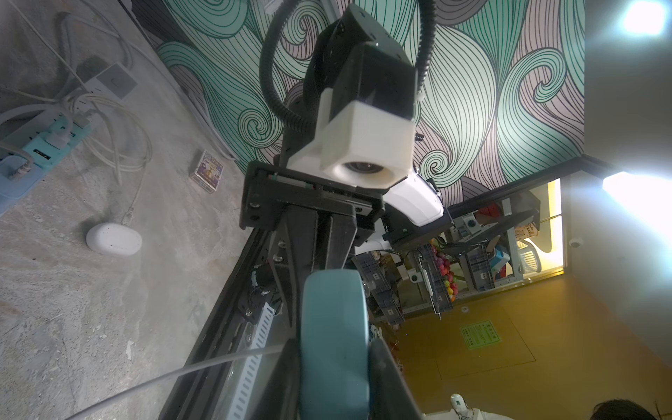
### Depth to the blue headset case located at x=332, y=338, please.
8.7 cm.

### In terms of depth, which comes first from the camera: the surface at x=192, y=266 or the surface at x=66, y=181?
The surface at x=66, y=181.

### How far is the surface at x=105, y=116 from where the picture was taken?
37.2 cm.

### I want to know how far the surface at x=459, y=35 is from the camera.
58.0 cm.

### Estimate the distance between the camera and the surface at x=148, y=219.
40.3 cm.

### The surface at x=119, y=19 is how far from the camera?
49.5 cm.

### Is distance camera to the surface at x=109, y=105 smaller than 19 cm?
No.

